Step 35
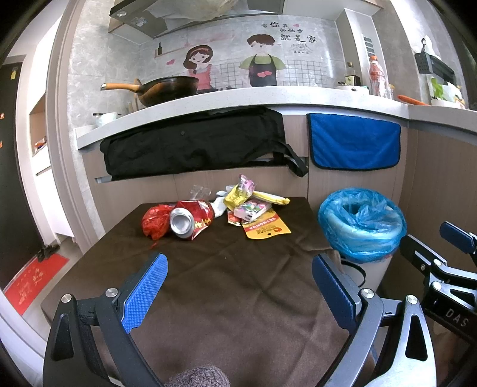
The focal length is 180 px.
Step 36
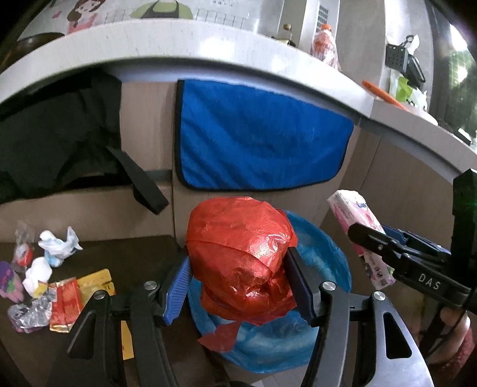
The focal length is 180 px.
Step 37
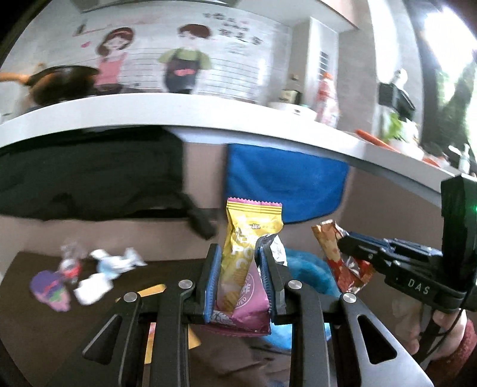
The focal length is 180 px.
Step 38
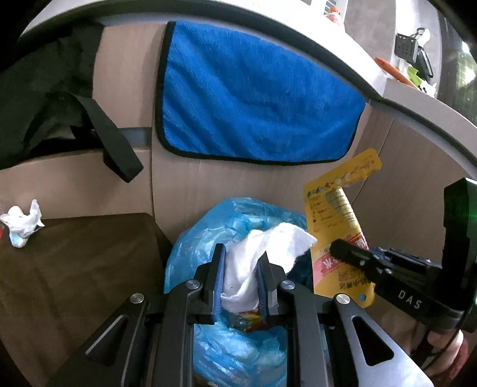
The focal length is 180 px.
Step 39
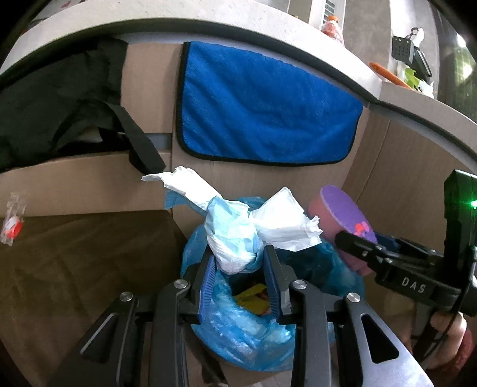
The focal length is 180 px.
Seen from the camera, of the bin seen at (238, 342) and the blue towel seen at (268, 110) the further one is the blue towel.
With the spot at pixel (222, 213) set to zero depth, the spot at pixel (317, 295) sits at -46 mm.
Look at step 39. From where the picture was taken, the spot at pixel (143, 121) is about 203 mm away.
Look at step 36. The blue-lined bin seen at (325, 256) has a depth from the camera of 311 mm.
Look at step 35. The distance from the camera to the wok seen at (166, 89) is 647 mm.
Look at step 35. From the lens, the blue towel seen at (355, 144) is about 462 mm away.
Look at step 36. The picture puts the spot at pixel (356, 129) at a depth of 349 mm.
